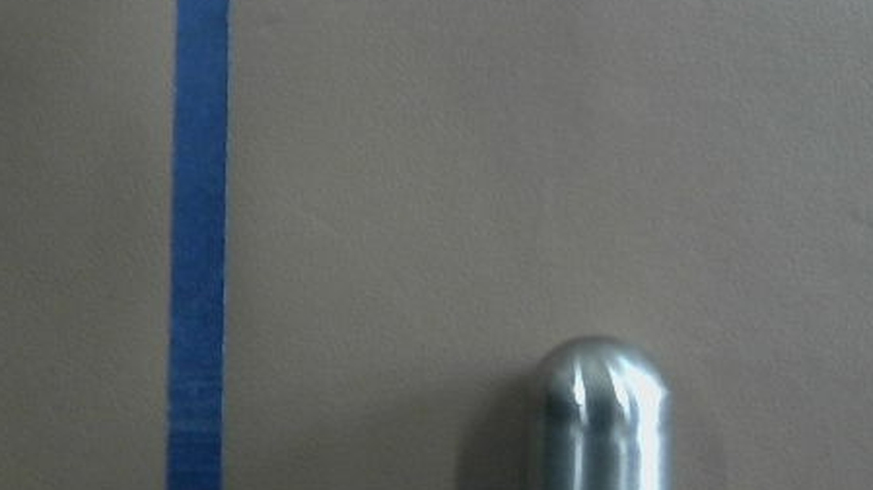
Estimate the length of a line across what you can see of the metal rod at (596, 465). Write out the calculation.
Physical size ≈ 2.2 cm
Edges: (531, 465), (665, 465)
Size in pixels = 665 - 531 = 134 px
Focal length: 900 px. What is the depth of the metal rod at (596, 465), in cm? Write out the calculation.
Distance from the camera = focal length · physical size / size in pixels = 900 · 2.2 / 134 = 14.8 cm
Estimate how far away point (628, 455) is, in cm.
14.4
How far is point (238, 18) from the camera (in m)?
0.167
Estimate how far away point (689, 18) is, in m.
0.167
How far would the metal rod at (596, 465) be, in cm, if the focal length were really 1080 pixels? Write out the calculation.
Distance from the camera = focal length · physical size / size in pixels = 1080 · 2.2 / 134 = 17.7 cm
